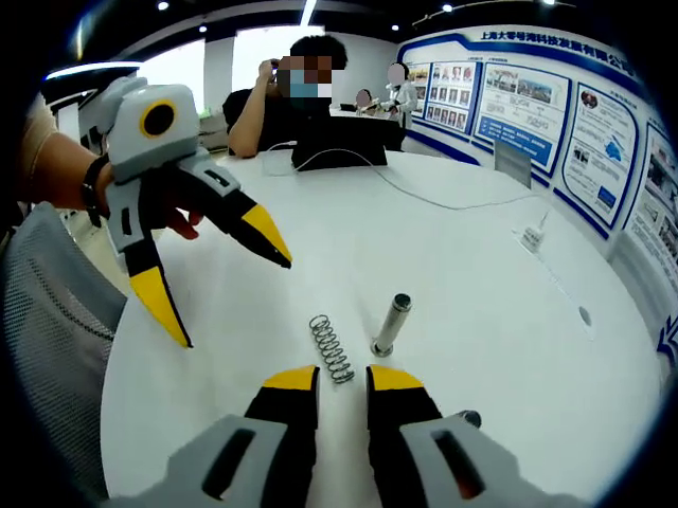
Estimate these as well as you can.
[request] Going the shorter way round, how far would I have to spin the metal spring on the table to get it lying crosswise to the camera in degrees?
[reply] 67°
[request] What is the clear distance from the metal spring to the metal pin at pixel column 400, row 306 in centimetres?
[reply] 2.0 centimetres
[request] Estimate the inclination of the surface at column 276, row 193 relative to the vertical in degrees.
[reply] 90°
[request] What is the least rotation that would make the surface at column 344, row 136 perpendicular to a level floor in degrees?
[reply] 22°
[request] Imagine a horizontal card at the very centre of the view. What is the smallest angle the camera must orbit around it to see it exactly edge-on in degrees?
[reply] 39°
